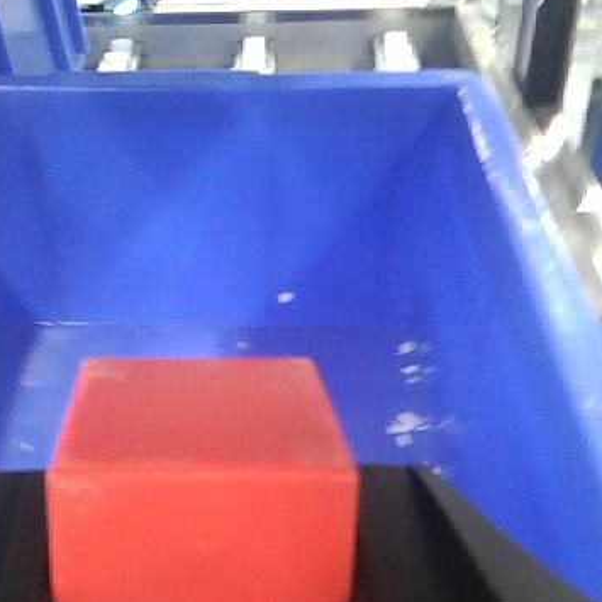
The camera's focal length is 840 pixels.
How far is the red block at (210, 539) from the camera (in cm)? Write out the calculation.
Physical size ≈ 3.6 cm
Opposite edges: (50, 539), (355, 539)
Size in pixels = 355 - 50 = 305 px
Distance from the camera = focal length * physical size / size in pixels = 840 * 3.6 / 305 = 9.9 cm
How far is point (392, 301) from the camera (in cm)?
50.8
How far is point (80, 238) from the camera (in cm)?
50.3
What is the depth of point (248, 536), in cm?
9.7
